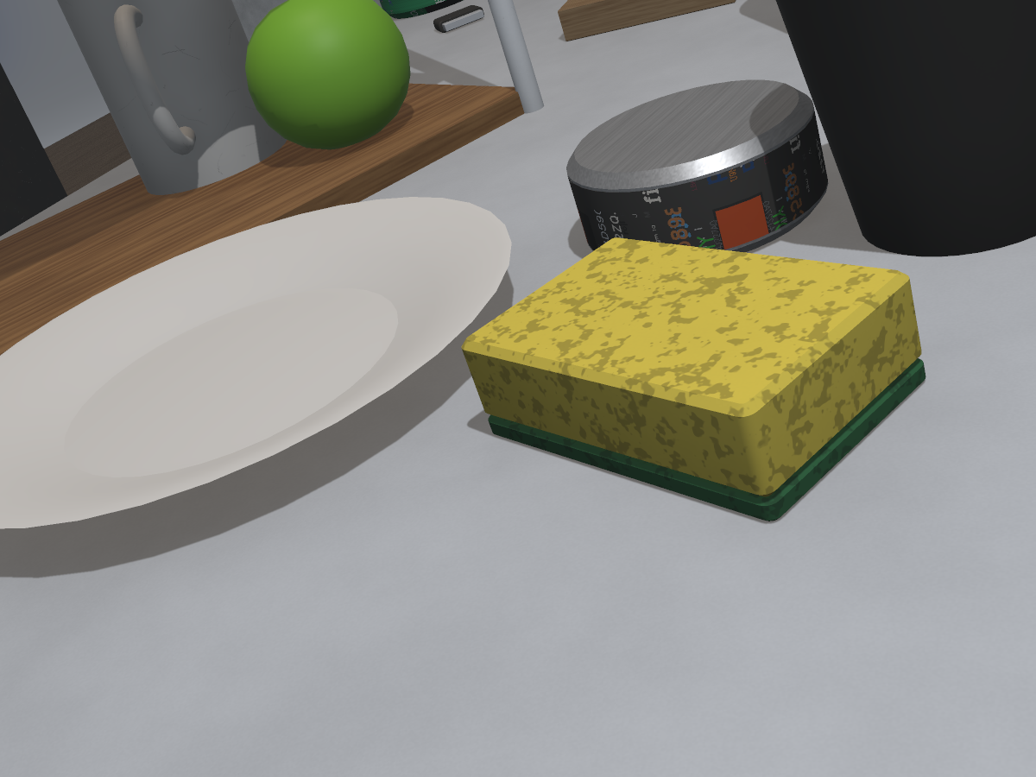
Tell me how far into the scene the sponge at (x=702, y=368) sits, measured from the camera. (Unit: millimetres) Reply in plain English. Approximately 272 mm.
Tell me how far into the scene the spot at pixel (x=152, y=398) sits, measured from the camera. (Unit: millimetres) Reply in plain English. Approximately 425 mm.
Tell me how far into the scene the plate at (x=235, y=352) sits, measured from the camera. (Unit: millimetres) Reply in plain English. Approximately 438 mm.
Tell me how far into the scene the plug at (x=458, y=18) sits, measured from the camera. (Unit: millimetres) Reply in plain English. Approximately 846 mm.
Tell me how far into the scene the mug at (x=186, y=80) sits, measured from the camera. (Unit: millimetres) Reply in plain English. Approximately 610 mm.
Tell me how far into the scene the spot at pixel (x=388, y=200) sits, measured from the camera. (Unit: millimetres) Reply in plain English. Approximately 486 mm.
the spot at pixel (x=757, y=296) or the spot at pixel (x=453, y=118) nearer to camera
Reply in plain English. Looks like the spot at pixel (x=757, y=296).
